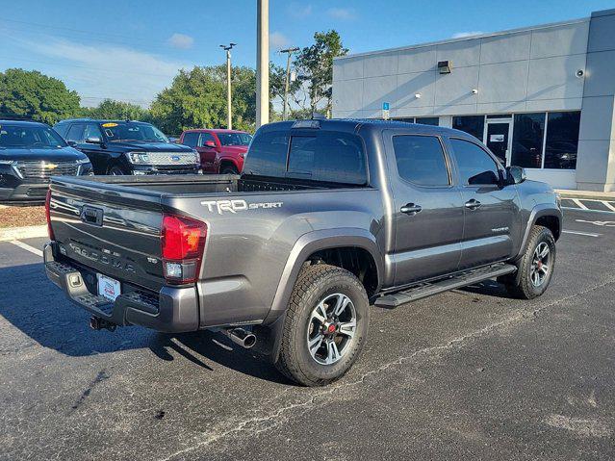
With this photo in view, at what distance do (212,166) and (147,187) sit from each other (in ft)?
35.4

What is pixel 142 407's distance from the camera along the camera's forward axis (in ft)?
10.7

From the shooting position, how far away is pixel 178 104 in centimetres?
5713

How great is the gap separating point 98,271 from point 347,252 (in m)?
1.79

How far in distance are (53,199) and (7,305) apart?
6.21 feet

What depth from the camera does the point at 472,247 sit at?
189 inches

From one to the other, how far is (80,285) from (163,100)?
6149 centimetres

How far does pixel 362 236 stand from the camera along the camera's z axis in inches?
145

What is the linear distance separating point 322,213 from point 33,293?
378 cm

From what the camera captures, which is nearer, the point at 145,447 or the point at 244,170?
the point at 145,447

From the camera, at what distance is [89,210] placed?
3497 millimetres

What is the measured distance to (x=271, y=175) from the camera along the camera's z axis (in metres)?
4.84

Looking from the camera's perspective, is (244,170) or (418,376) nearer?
(418,376)

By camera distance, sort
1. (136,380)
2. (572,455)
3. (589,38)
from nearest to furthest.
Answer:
(572,455) < (136,380) < (589,38)

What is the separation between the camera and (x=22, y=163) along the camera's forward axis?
1006 cm

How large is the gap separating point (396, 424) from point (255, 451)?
86cm

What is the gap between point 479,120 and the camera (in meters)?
21.2

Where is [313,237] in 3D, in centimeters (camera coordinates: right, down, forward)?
(4, 4, 339)

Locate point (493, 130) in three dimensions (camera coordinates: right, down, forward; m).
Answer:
(7.46, -4.02, 20.86)

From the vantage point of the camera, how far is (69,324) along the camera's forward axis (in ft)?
15.3

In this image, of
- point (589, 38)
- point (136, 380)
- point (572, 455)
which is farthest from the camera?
point (589, 38)

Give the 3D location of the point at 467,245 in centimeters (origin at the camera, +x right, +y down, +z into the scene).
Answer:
(146, 14, 475)

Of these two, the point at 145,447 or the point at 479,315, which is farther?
the point at 479,315
